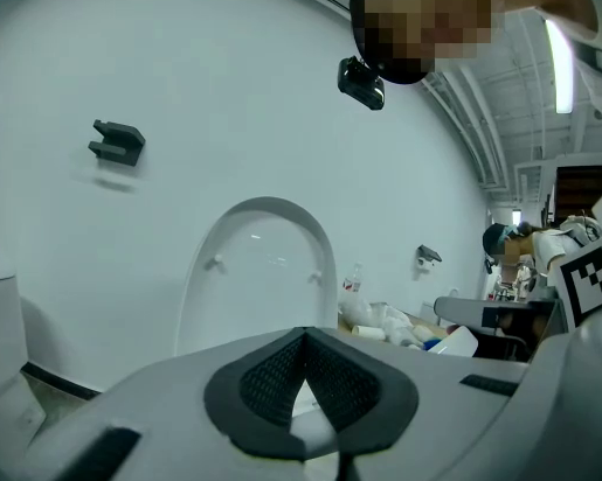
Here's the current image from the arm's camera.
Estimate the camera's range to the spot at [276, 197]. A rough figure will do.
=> Around 398 mm.
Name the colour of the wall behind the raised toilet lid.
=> White
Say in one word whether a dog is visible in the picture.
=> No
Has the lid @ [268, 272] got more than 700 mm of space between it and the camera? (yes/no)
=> No
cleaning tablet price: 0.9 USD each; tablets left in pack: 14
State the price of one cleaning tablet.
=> One cleaning tablet costs 0.9 USD.
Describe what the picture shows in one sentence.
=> A dark gripper is held in front of a toilet with its lid raised against a white wall, with cluttered items and people in a workshop-like room to the right.
